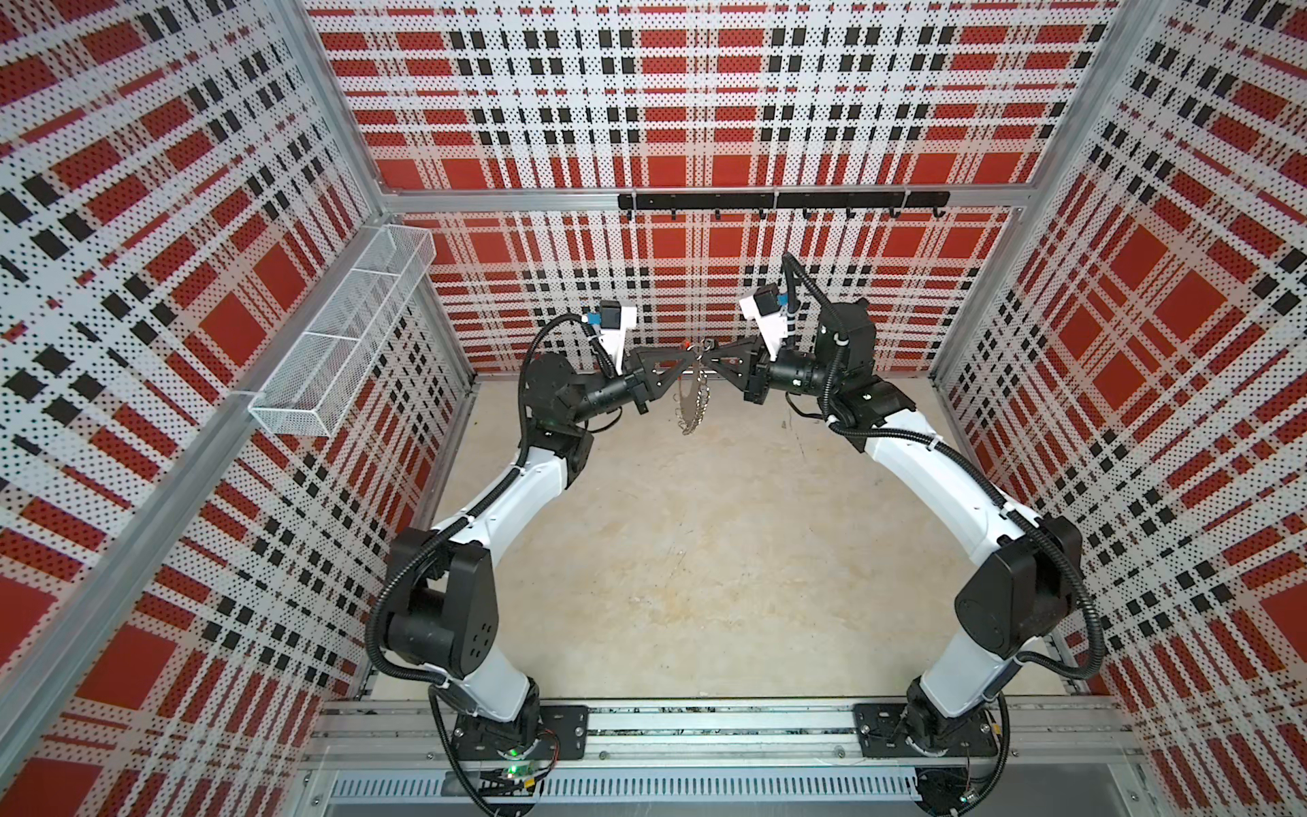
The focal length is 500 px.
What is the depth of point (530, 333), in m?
1.209
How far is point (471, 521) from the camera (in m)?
0.491
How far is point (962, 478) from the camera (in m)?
0.507
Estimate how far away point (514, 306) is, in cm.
113.9
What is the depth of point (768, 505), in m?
1.009
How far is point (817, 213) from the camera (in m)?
0.970
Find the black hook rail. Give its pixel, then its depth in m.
(896, 201), 0.910 m
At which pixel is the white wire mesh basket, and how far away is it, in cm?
(310, 393), 69.8 cm
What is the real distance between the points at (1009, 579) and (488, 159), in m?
0.985
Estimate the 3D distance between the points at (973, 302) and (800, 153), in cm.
52.4
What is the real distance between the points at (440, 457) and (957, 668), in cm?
107.0
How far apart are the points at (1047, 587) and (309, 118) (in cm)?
116.6
